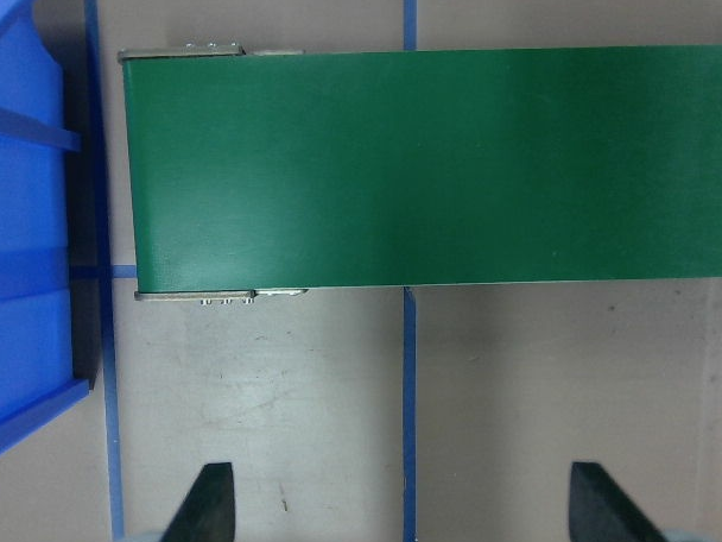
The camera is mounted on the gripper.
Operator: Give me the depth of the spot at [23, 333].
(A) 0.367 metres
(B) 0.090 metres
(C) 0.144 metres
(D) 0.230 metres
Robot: A
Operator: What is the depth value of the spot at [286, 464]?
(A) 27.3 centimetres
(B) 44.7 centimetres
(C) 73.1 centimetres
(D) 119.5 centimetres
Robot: B
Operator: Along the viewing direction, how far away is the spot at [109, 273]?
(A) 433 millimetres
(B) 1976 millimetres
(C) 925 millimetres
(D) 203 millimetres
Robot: A
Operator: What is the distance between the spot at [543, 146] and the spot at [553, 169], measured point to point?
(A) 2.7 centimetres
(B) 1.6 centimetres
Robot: B
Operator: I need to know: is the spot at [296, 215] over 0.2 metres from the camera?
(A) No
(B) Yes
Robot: B
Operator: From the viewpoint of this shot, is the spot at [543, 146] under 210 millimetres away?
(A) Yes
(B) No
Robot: B
